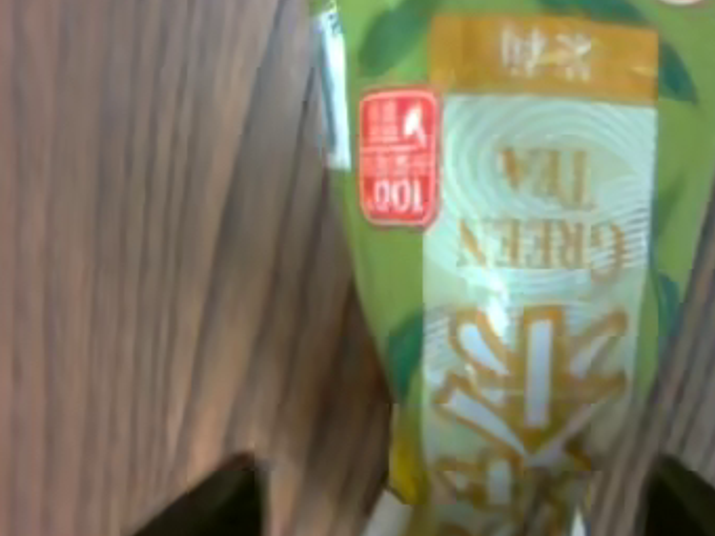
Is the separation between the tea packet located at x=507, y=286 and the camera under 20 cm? yes
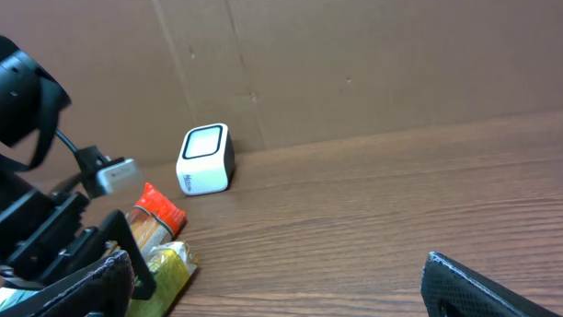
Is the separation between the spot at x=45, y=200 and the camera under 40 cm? yes
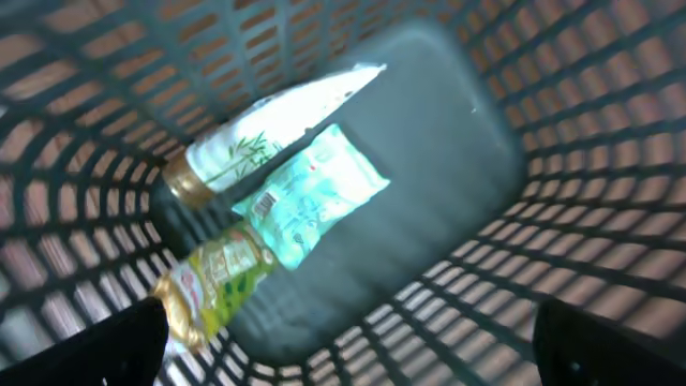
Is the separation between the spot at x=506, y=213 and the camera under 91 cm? yes
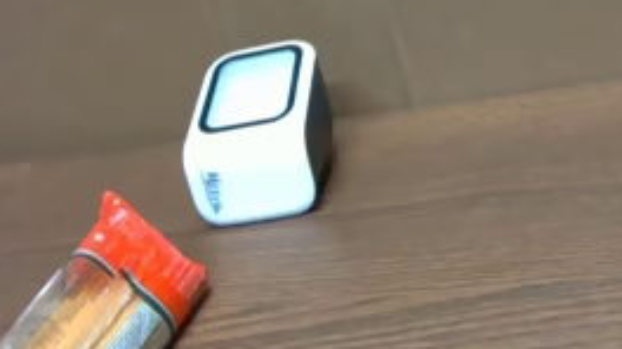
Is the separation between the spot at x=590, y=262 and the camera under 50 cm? yes
